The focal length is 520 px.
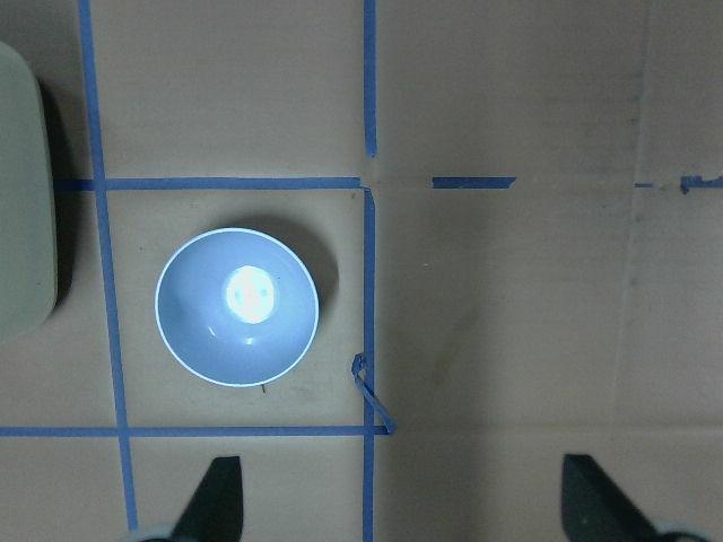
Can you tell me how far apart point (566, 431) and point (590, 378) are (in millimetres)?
58

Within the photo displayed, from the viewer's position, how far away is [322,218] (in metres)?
0.472

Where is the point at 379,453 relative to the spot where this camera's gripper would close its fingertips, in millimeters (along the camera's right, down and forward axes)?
(1, 122, 354)

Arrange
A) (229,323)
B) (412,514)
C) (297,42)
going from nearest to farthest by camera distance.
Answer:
(297,42) → (229,323) → (412,514)

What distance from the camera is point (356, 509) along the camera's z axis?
0.526 metres

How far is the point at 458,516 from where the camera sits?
52.9 centimetres

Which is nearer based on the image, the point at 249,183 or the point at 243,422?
the point at 249,183

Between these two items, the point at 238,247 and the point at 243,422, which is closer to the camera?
the point at 238,247

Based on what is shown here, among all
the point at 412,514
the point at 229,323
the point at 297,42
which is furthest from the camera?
the point at 412,514

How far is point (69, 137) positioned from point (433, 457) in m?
0.448

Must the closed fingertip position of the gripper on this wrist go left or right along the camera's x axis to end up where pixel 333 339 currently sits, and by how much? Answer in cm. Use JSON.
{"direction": "left", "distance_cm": 4.3}

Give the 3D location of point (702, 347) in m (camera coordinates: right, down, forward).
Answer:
(0.319, 0.073, 0.494)

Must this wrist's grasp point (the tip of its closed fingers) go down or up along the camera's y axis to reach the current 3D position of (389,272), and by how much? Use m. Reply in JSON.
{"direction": "up", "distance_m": 0.056}

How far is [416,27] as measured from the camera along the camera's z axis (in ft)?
1.444

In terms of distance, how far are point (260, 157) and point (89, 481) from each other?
365 millimetres

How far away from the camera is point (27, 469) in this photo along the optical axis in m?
0.516

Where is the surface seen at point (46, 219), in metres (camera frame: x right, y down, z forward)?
(-0.268, -0.043, 0.438)

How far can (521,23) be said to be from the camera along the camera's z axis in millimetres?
440

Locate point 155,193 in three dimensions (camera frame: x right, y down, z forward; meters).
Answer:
(-0.188, -0.068, 0.466)

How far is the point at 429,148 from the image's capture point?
1.506ft

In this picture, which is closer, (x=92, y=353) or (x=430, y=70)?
(x=430, y=70)

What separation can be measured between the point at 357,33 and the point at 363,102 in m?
0.056

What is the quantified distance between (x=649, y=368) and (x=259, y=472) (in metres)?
0.392

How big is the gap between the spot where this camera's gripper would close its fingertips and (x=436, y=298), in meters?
0.330

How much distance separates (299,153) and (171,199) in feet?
0.404

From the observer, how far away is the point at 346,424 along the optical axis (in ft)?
1.671

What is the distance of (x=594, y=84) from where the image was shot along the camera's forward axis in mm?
449
